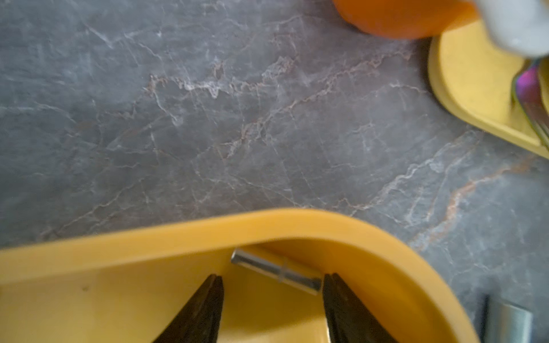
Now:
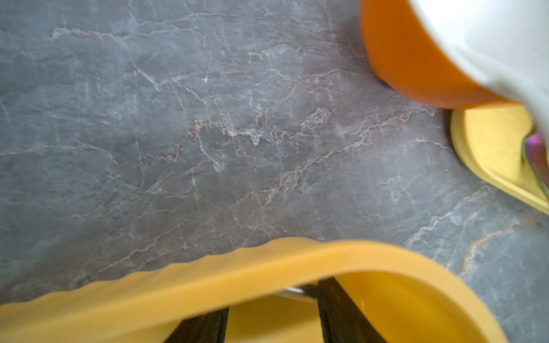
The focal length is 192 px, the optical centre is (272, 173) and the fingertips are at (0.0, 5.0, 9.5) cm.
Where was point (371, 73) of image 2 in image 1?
[337, 17]
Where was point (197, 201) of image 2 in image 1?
[157, 156]
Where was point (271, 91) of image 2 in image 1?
[229, 42]
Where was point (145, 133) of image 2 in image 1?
[101, 91]
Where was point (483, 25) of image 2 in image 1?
out of view
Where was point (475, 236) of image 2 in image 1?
[459, 183]
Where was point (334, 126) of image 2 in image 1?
[298, 74]
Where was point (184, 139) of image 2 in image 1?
[141, 96]
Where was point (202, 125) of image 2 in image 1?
[158, 80]
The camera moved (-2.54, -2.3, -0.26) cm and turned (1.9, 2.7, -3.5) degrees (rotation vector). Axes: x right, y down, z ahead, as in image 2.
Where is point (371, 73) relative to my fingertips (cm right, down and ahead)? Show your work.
In image 1: (337, 17)
Lens distortion: small
Without the rotation = (337, 17) rotated by (-1.9, -2.7, 3.5) degrees = (334, 33)
Parallax in y = 33 - 73 = -40 px
Pixels from centre = 33 - 173 = -140 px
Depth = (focal length × move down - pixels from centre × move ahead) / parallax = (192 × (-2.3) - (-140) × (-0.26)) / (-40) = (-441.6 - 36.4) / (-40) = -478 / (-40) = 11.9 cm
Right of the camera ≈ 6.1 cm
Down from the camera ≈ -5.8 cm
Offset = (right, down, depth) - fingertips = (6.1, -5.8, 11.9) - (0.0, 5.0, 9.5) = (6.1, -10.8, 2.4) cm
Would the fingertips close on that exact spot? no
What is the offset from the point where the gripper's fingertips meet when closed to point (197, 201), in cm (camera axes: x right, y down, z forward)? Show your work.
In image 1: (157, 156)
Lens distortion: small
Without the rotation = (157, 156) rotated by (-1.9, -2.7, 3.5) degrees = (146, 155)
Parallax in x = 146 - 197 = -51 px
Pixels from centre = 146 - 272 = -126 px
Depth = (focal length × move right - pixels from centre × move ahead) / parallax = (192 × (-2.54) - (-126) × (-0.26)) / (-51) = (-487.68 - 32.76) / (-51) = -520.44 / (-51) = 10.2 cm
Right of the camera = (x - centre x) × depth / focal length = (197 - 272) × 10.2 / 192 = -4.0 cm
Down from the camera = (y - centre y) × depth / focal length = (201 - 173) × 10.2 / 192 = 1.5 cm
Offset = (right, down, depth) - fingertips = (-4.0, 1.5, 10.2) - (0.0, 5.0, 9.5) = (-4.0, -3.5, 0.7) cm
Would the fingertips close on that exact spot? no
